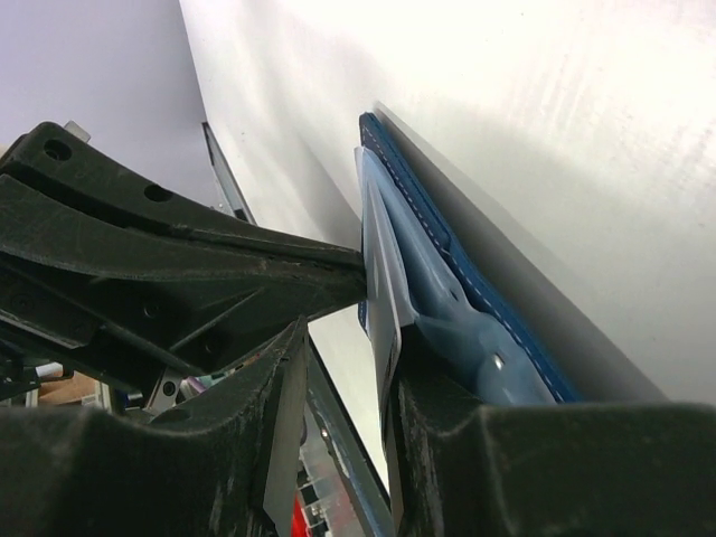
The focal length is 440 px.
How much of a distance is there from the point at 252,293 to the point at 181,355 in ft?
0.135

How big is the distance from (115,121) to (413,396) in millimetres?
656

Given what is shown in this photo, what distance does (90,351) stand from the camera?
0.164 metres

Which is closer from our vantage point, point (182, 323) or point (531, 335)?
point (531, 335)

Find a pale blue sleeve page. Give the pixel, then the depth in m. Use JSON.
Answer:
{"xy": [380, 256], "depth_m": 0.129}

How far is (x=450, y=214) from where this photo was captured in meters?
0.109

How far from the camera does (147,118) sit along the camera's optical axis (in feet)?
1.991

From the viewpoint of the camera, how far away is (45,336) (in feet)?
0.466

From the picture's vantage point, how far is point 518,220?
86mm

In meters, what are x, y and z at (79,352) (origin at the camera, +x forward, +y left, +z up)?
(0.160, 0.104, -0.030)

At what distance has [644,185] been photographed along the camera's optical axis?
0.061 m

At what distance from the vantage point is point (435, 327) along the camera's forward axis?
11.0cm

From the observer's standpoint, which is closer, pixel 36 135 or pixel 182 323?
pixel 36 135

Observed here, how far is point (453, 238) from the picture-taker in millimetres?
102

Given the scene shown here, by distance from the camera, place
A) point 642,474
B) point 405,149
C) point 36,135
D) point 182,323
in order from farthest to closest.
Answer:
point 182,323
point 36,135
point 405,149
point 642,474

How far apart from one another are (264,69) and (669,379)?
0.761 ft

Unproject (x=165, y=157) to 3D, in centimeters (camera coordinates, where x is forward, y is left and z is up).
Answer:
(65.8, 29.5, 17.1)

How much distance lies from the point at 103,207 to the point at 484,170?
12.3 centimetres
